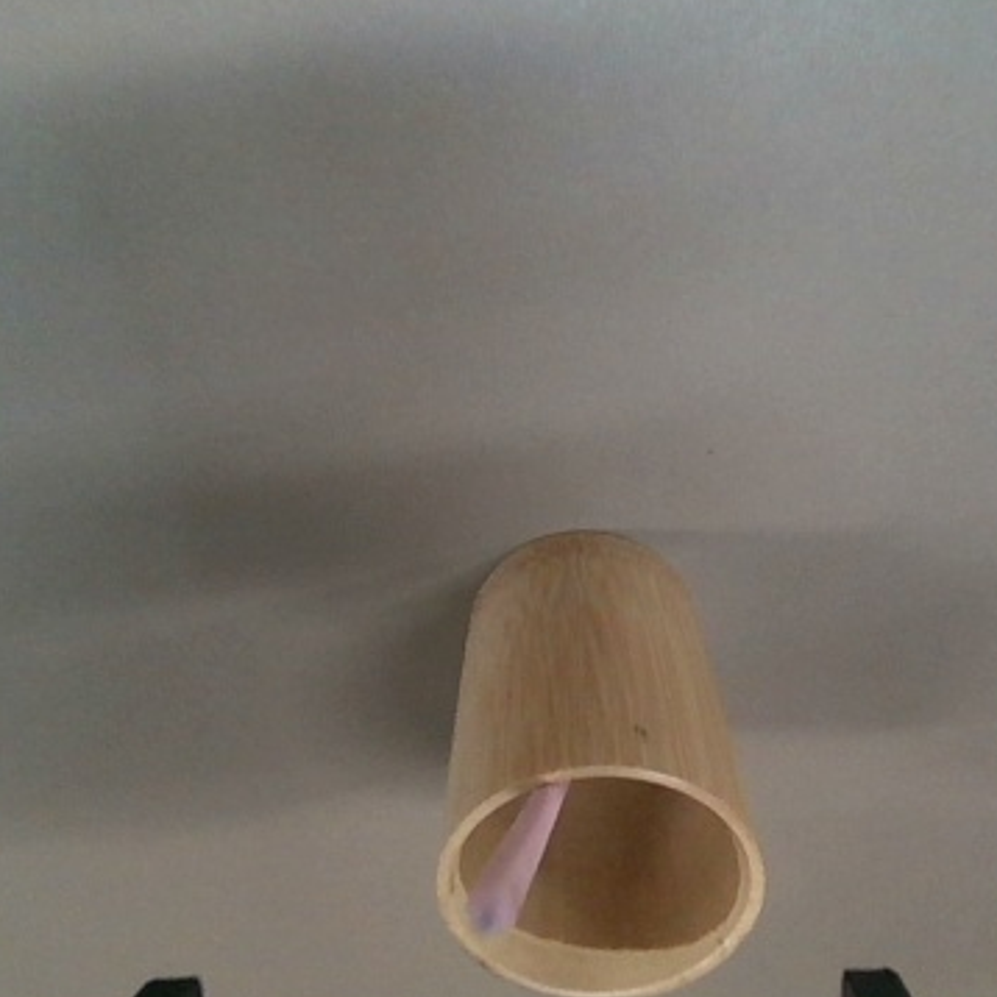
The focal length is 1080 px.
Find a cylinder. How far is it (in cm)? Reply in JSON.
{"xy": [589, 686], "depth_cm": 29.1}
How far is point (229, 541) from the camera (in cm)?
35.6
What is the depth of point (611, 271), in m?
0.318
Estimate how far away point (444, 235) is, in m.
0.311
